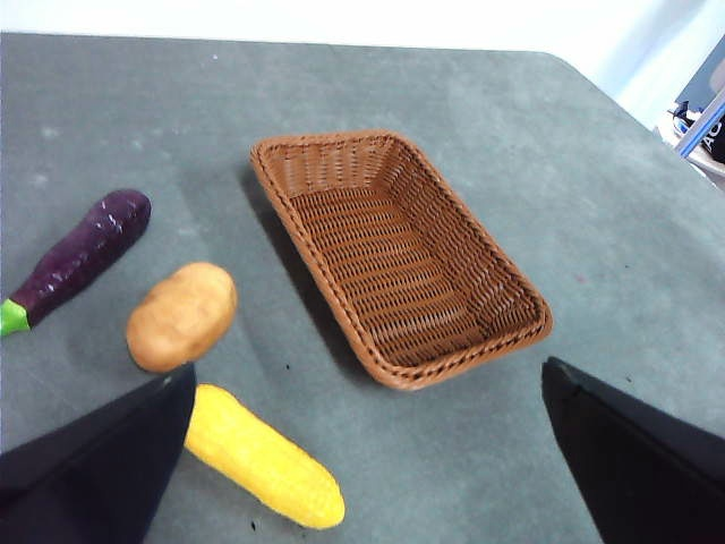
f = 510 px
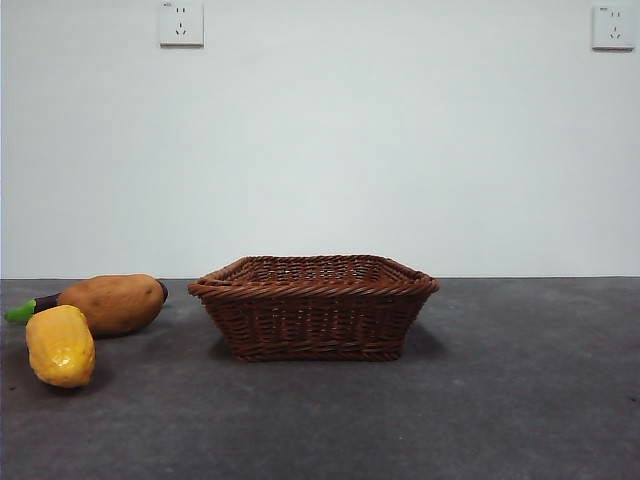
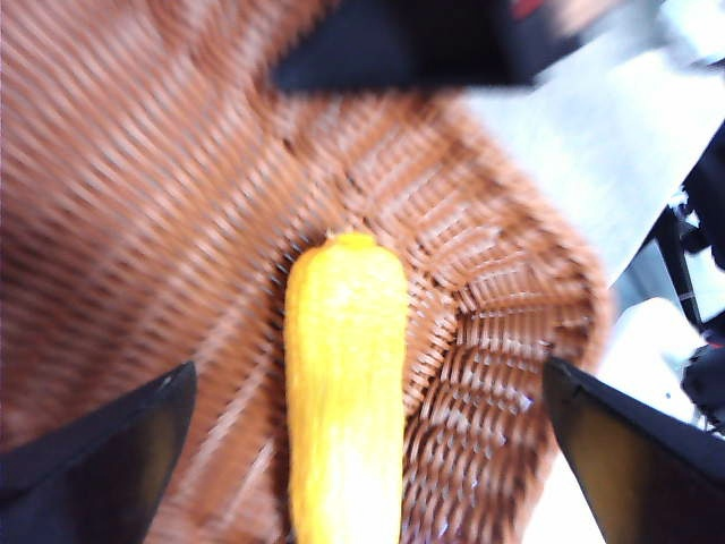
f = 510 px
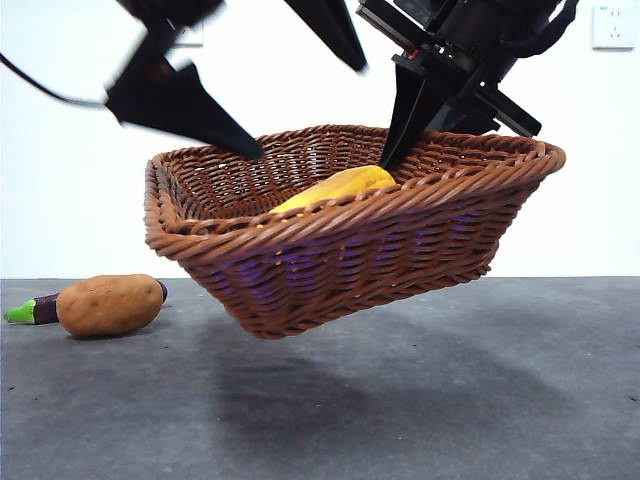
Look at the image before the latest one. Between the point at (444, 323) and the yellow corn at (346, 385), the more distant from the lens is the point at (444, 323).
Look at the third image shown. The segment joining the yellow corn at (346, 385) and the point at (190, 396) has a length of 9.7 centimeters.
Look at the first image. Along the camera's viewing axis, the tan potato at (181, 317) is 36.4 centimeters out.
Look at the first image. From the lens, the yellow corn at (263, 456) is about 33.1 centimeters away.
